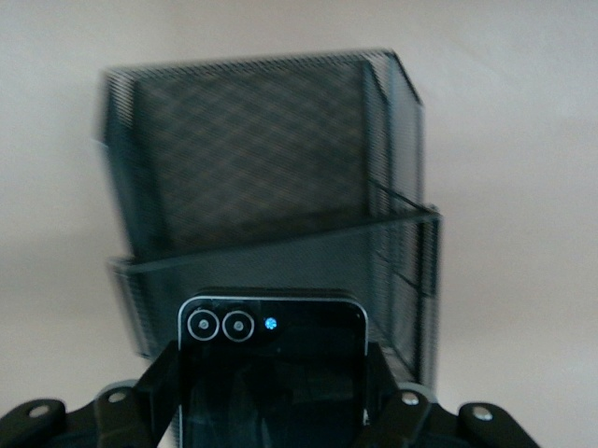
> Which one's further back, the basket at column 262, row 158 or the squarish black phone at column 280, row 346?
basket
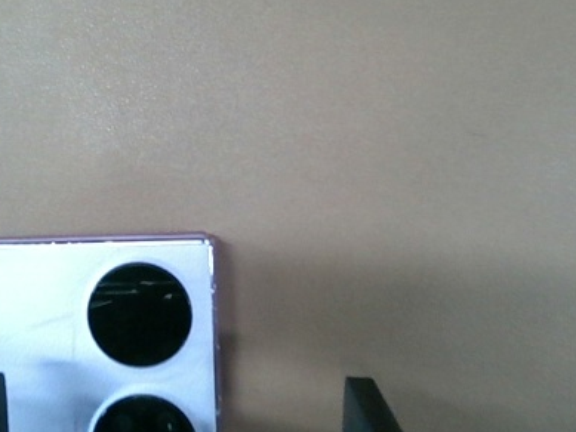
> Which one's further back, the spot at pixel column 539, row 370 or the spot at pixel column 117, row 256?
spot at pixel column 539, row 370
